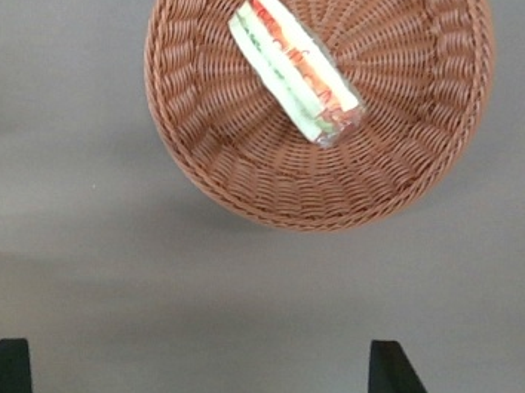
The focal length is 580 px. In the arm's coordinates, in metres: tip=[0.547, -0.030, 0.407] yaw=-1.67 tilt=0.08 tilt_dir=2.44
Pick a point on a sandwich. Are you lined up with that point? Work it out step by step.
Sandwich: pixel (295, 67)
Going straight down, the gripper lands at: (250, 124)
Offset right in the image: about 0.037 m
Offset up in the image: about 0.059 m
Image right, in the arm's axes = (cos(yaw), sin(yaw)) = (cos(-1.67), sin(-1.67)) = (-0.099, -0.995)
Image up, in the arm's axes = (-sin(yaw), cos(yaw)) = (0.995, -0.099)
Move = offset right * image right + offset up * image up = 0.037 * (-0.099, -0.995) + 0.059 * (0.995, -0.099) = (0.055, -0.043) m
Goal = tip + move = (0.547, -0.030) + (0.055, -0.043) = (0.602, -0.073) m
Length of the move = sqrt(0.055^2 + (-0.043)^2) = 0.070 m
Lined up (within 0.02 m)? 0.070 >= 0.02, so no
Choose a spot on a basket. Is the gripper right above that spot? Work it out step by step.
Basket: pixel (215, 143)
Going straight down, the gripper lands at: (250, 124)
Offset right in the image: about -0.034 m
Offset up in the image: about -0.016 m
Image right, in the arm's axes = (cos(yaw), sin(yaw)) = (cos(-1.67), sin(-1.67)) = (-0.099, -0.995)
Image up, in the arm's axes = (-sin(yaw), cos(yaw)) = (0.995, -0.099)
Move = offset right * image right + offset up * image up = -0.034 * (-0.099, -0.995) + (-0.016) * (0.995, -0.099) = (-0.013, 0.035) m
Goal = tip + move = (0.547, -0.030) + (-0.013, 0.035) = (0.534, 0.005) m
Length of the move = sqrt((-0.013)^2 + 0.035^2) = 0.037 m
Lined up (within 0.02 m)? 0.037 >= 0.02, so no
